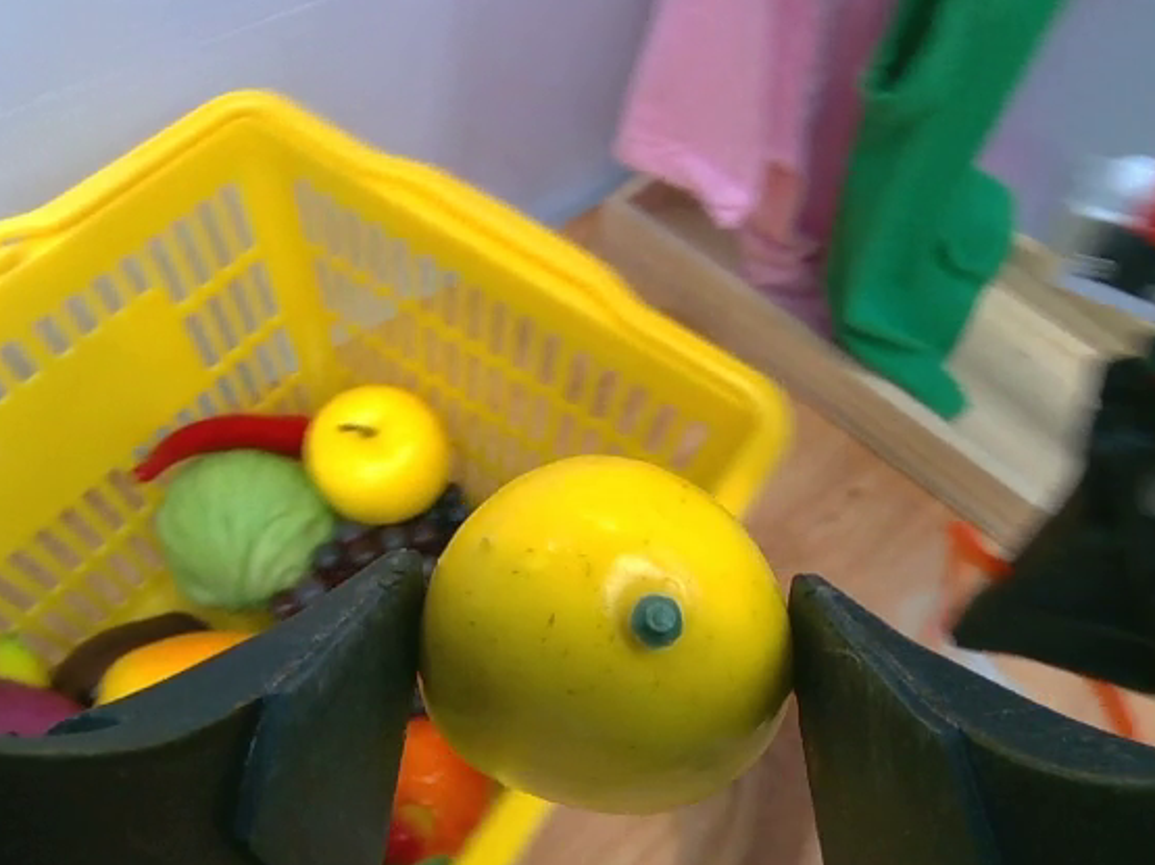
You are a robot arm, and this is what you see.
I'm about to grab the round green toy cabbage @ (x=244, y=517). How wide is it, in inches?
~3.5 inches
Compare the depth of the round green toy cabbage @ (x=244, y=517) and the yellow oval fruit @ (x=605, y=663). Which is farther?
The round green toy cabbage
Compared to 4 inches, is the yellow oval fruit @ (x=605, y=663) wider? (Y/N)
N
